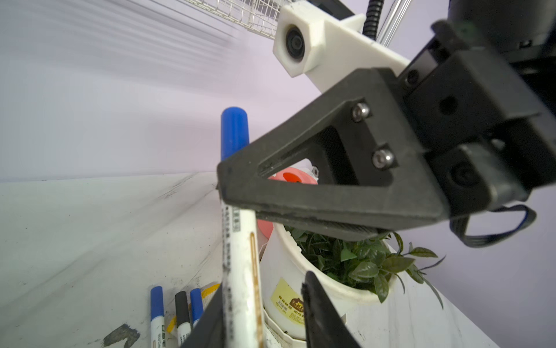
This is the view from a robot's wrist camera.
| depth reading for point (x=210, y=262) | 31.2 cm |
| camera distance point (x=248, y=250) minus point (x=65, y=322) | -13.2 cm |
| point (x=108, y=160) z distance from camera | 35.9 cm |
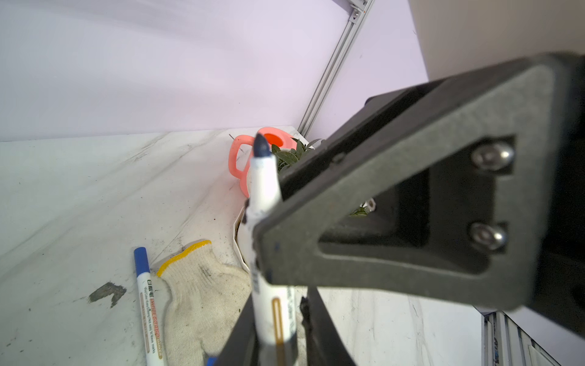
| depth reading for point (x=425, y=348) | 35.5 cm |
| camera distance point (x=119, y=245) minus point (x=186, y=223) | -5.7 cm |
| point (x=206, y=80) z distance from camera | 43.4 cm |
